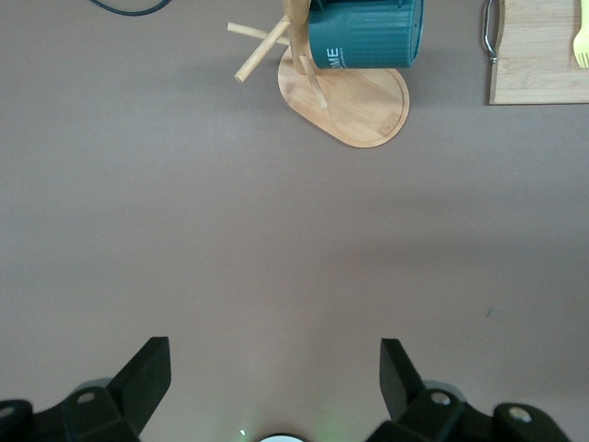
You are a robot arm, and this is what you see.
(1) Work out how far the surface at 566,272 is from the camera's viewpoint. No need to be exact. Say it as you would aloud.
Solution: twenty-four inches
(2) How far is the surface at 488,106 from where the picture was taken? No need to be exact. Say it as you would aloud.
Solution: twenty-two inches
(3) What's the camera's distance to the surface at 318,246? No need to be exact. Say it as you would aloud.
Solution: twenty-four inches
(4) What's the camera's distance to the surface at 202,397? No need to be exact. Say it as you would aloud.
Solution: twenty-seven inches
(5) Depth to the surface at 27,80, please. No need to be exact. Say it as you would aloud.
Solution: twenty-three inches
(6) From where this photo was taken, how far away is the surface at 344,244? No need to be exact. Say it as you would aloud.
Solution: twenty-four inches
(7) Estimate the camera's range to the surface at 489,378. No need to be exact. Say it as you would aloud.
Solution: twenty-six inches
(8) how far apart the surface at 566,272 and the surface at 344,244
No need to be exact. Say it as you would aloud.
Solution: fifteen inches
